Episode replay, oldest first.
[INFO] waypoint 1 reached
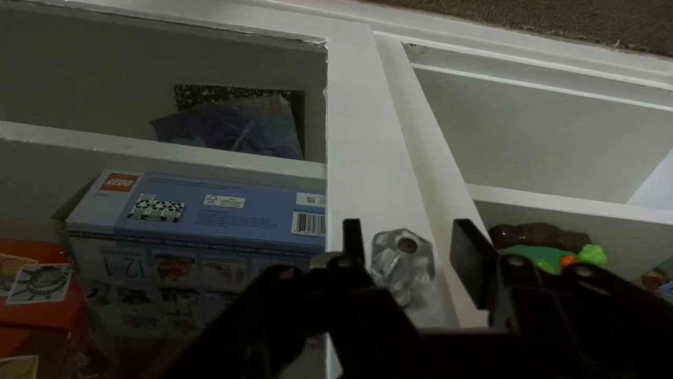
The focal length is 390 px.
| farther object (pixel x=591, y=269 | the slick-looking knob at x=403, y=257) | the slick-looking knob at x=403, y=257 |
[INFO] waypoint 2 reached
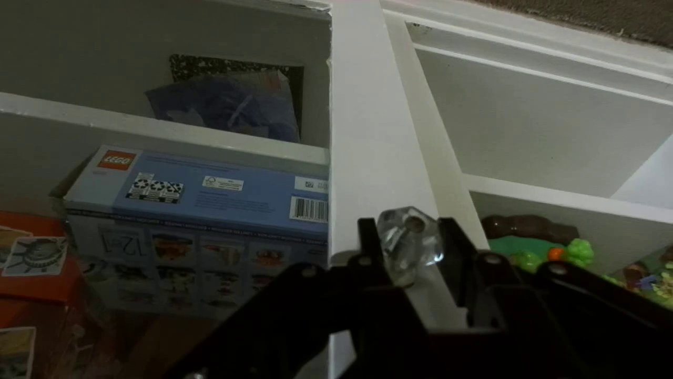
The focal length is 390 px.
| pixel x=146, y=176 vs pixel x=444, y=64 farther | pixel x=444, y=64 |
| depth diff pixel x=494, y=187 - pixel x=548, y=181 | -357mm |
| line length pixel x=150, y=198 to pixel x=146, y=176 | 23mm |
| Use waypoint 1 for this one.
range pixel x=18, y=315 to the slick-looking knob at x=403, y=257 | 310mm |
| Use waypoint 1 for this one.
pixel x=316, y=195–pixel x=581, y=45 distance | 572mm |
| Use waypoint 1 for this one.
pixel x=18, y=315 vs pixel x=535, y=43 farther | pixel x=535, y=43 |
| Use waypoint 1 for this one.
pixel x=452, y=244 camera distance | 169mm |
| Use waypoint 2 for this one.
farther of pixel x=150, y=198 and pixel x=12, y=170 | pixel x=12, y=170 |
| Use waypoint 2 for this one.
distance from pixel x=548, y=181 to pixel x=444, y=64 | 333mm |
